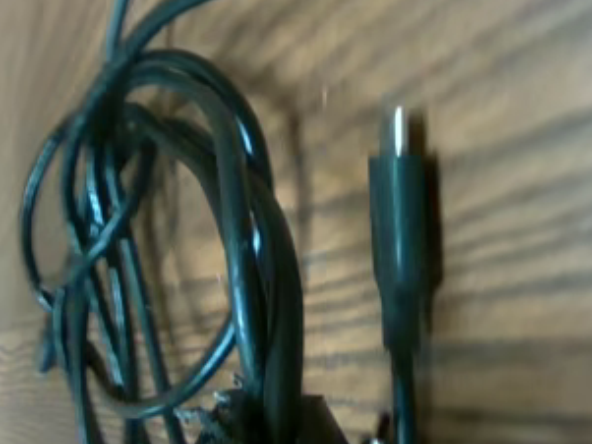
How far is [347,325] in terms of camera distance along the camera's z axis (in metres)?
0.130

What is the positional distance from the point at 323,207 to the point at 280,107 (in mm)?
25

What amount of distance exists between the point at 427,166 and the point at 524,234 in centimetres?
2.1

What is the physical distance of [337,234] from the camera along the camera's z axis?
13.0 centimetres

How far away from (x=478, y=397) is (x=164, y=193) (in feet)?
0.355

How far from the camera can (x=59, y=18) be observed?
0.239 meters

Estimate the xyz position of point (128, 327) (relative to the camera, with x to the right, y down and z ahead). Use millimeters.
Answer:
(-52, 32, 198)

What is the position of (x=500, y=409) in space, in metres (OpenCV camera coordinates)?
(0.033, 0.030, 0.104)

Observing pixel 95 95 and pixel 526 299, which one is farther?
pixel 95 95

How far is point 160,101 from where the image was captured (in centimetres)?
16.9

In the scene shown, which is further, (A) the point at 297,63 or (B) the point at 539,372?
(A) the point at 297,63

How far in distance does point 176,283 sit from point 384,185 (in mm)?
91

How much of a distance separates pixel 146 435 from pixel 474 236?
0.134 m

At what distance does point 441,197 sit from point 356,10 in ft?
0.129

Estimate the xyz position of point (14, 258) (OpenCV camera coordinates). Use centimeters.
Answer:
(-13.9, 1.8, 31.5)

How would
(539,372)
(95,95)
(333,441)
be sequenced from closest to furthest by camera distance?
(333,441)
(539,372)
(95,95)

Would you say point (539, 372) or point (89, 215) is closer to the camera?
point (539, 372)

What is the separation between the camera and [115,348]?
20.2cm

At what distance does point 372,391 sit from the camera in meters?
0.127

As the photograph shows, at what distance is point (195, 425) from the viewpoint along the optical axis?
0.576 feet

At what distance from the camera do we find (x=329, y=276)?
5.22 inches

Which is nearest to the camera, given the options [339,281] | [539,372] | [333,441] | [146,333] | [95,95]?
[333,441]

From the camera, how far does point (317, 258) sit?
0.135 metres
